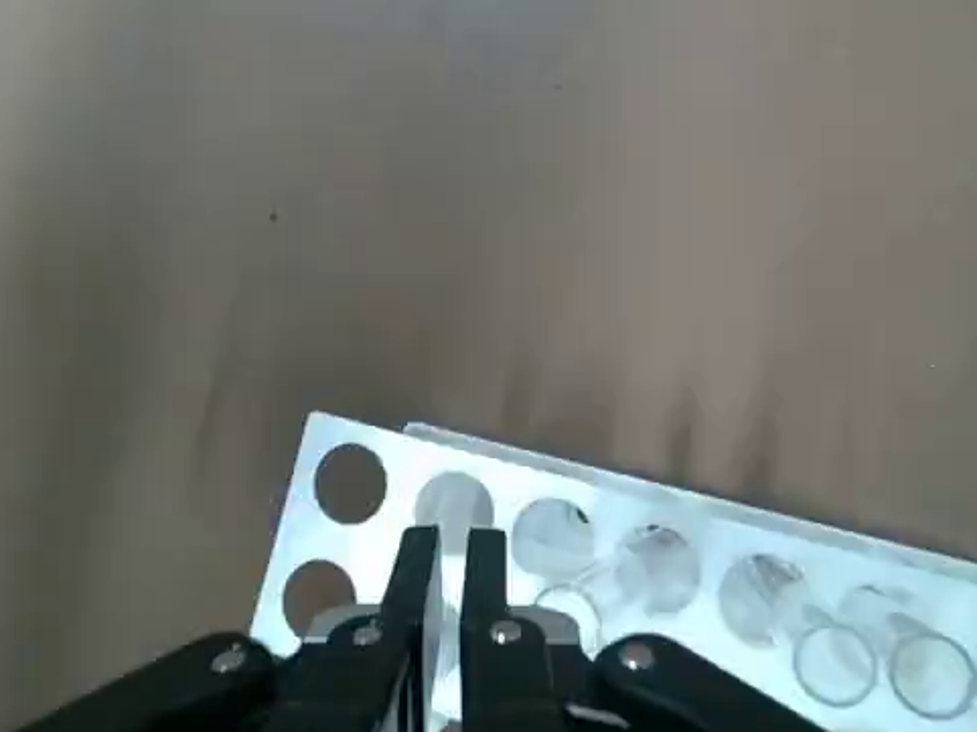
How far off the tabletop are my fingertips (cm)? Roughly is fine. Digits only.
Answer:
15
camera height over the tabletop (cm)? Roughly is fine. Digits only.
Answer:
31
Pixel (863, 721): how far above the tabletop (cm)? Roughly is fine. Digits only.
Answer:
10
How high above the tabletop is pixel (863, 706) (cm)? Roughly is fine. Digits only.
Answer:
10
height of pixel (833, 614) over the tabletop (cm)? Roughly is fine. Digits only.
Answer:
9
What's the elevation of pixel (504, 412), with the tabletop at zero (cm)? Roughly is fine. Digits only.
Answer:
0
